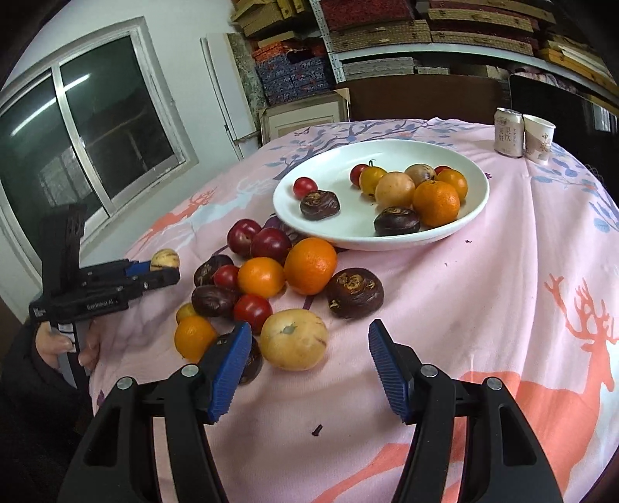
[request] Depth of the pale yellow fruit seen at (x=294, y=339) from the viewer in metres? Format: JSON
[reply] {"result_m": 0.133}
